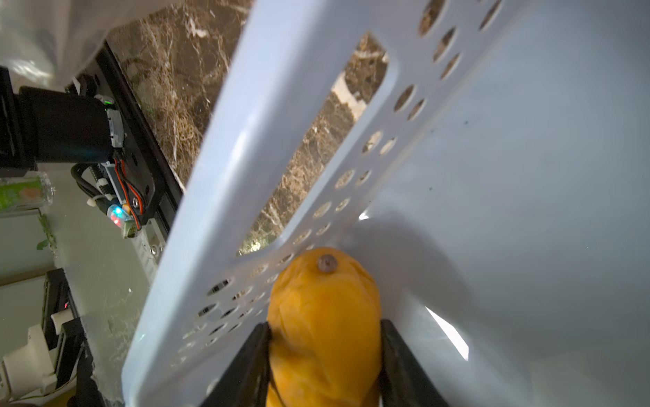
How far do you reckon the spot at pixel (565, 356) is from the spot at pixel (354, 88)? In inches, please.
5.2 inches
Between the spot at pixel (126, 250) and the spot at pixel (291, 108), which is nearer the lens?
the spot at pixel (291, 108)
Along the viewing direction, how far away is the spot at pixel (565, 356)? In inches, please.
3.3 inches
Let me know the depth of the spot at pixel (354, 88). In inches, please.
4.5 inches
